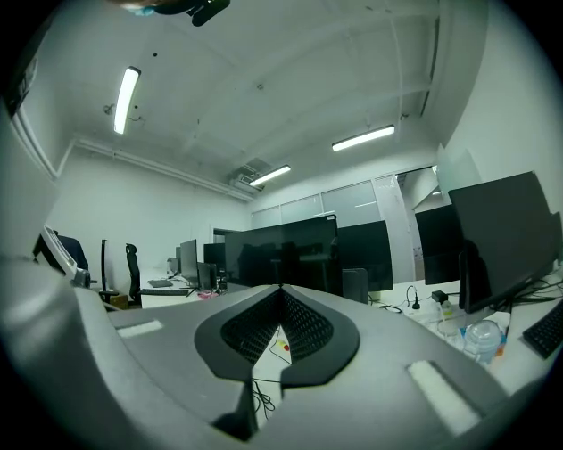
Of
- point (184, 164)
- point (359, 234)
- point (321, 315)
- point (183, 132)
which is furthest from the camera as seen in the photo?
point (184, 164)

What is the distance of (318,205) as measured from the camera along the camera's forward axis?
2954 mm

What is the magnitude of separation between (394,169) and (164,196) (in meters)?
4.843

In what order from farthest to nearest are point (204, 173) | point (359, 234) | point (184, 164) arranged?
point (204, 173) → point (184, 164) → point (359, 234)

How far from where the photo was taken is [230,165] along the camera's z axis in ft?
10.740

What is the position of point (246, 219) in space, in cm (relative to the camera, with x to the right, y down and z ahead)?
(-112.0, -17.0, 426.0)

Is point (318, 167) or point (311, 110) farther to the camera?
point (318, 167)

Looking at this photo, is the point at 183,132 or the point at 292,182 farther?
the point at 292,182

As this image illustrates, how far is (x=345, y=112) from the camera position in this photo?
1983 millimetres

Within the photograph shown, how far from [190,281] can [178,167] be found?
8.761 feet

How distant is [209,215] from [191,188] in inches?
32.03

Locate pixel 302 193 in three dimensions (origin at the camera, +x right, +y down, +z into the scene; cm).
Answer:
(50.2, -76.5, 322.3)

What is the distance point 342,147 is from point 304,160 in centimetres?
129.0

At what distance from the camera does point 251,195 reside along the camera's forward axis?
13.608 feet

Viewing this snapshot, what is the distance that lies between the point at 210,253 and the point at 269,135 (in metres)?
2.540

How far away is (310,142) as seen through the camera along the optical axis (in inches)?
111.58

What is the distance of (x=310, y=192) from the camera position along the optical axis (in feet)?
10.194

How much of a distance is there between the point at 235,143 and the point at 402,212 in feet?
12.079

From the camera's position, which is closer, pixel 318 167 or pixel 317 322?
pixel 317 322

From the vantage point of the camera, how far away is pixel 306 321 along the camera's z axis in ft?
0.244

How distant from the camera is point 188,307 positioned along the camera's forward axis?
0.202ft

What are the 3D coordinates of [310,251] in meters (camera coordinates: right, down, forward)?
(0.093, 0.088, 0.430)

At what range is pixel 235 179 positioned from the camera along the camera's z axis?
3.510 metres
